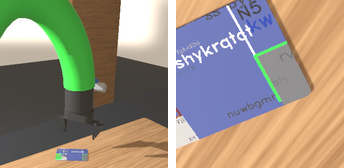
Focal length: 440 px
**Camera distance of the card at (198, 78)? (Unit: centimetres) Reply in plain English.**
Looks like 18.3 centimetres.

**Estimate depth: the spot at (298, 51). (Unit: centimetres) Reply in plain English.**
18.0 centimetres, roughly.

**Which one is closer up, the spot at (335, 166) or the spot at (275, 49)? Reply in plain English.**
The spot at (275, 49) is closer.

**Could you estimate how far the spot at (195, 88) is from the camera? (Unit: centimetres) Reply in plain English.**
18.6 centimetres.

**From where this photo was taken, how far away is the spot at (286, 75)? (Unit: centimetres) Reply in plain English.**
Estimated at 18.5 centimetres.

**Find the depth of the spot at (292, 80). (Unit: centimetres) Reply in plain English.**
18.7 centimetres from the camera.

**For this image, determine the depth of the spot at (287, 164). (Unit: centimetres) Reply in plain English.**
It's about 21.6 centimetres away.

